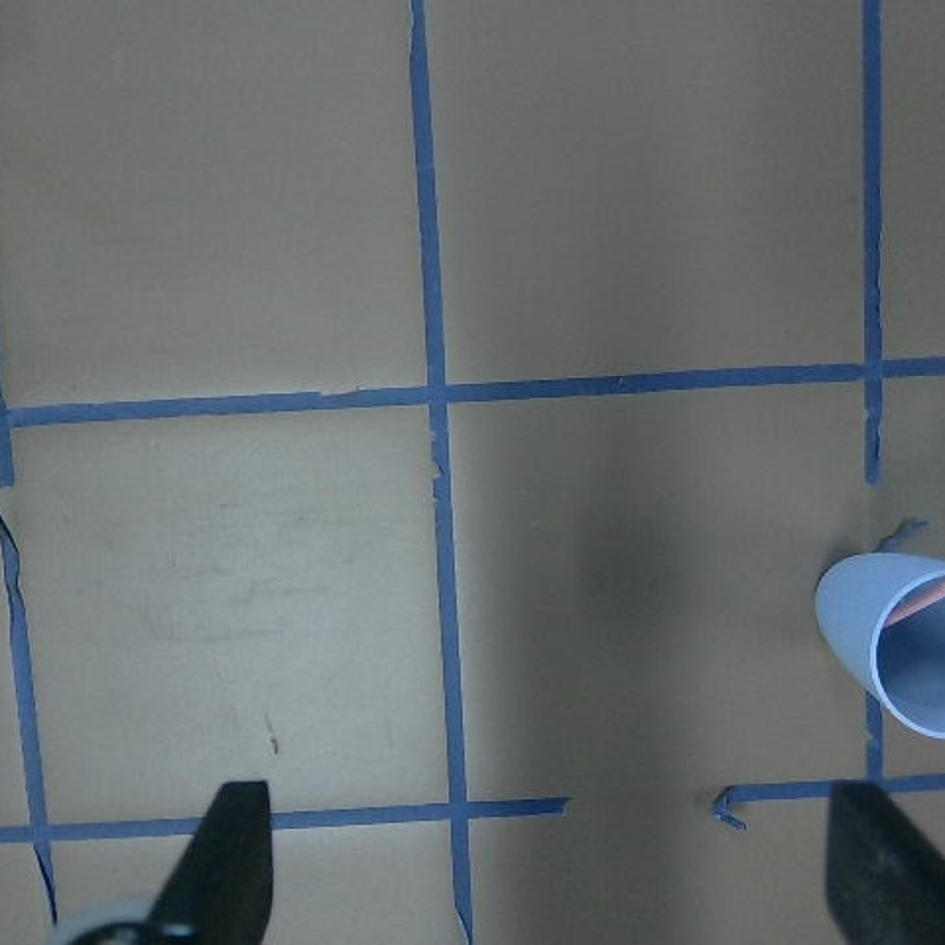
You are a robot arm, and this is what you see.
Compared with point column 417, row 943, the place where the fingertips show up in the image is higher.
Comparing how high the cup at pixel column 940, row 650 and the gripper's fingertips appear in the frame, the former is higher.
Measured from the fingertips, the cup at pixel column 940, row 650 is 40cm away.
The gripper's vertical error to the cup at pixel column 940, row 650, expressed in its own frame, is 7cm down.
